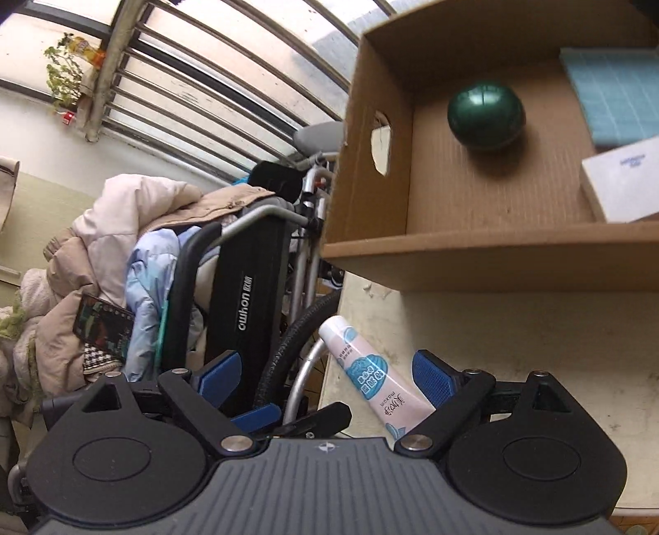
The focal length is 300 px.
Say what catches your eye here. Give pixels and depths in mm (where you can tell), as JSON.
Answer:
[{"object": "blue label", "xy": [370, 371], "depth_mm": 261}, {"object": "small white box", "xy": [627, 180]}, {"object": "blue cloth", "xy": [613, 94]}, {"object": "cardboard box", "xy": [493, 260], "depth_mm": 150}, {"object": "folded wheelchair", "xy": [246, 296], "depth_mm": 464}, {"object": "green ball", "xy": [486, 113], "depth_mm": 202}]

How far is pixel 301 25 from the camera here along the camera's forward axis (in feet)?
1.681

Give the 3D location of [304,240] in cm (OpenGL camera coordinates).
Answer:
(-4.3, 7.4, -56.3)

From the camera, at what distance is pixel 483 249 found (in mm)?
137

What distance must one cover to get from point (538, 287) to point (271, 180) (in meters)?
0.881

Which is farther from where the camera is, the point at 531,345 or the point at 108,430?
the point at 531,345

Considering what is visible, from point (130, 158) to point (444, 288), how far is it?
4.745 feet

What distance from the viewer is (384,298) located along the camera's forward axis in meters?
0.298

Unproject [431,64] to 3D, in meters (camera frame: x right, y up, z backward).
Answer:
(0.120, 0.250, -0.276)

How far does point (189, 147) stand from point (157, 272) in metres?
0.976

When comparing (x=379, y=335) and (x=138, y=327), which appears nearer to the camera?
(x=379, y=335)

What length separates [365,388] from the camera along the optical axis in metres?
0.260

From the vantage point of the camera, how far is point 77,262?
37.9 centimetres

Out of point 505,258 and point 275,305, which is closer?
point 505,258

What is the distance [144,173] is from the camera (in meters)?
1.179

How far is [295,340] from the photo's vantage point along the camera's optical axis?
0.455 m

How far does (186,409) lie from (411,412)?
0.209 m

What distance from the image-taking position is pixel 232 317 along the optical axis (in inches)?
17.59
